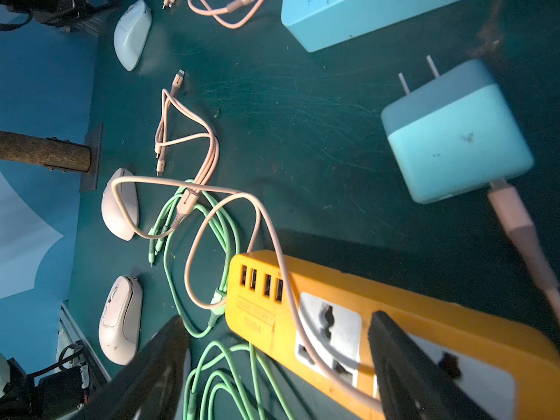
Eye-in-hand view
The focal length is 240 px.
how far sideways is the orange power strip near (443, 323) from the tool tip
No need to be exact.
Should be 65 millimeters right.
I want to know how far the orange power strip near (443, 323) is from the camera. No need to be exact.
90 millimeters, roughly.
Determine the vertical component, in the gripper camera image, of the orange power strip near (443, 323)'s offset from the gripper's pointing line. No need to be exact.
Approximately 7 millimeters up.
